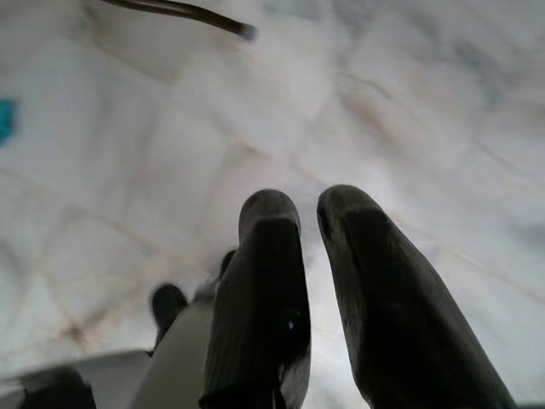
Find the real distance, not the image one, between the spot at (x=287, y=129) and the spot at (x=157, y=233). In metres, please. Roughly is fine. 0.32 m
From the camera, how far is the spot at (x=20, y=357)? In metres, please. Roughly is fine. 0.68 m
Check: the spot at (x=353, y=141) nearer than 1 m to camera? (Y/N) Y
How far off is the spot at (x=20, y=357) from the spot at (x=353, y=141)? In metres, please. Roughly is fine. 0.78 m
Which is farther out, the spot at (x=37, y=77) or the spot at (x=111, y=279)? the spot at (x=37, y=77)
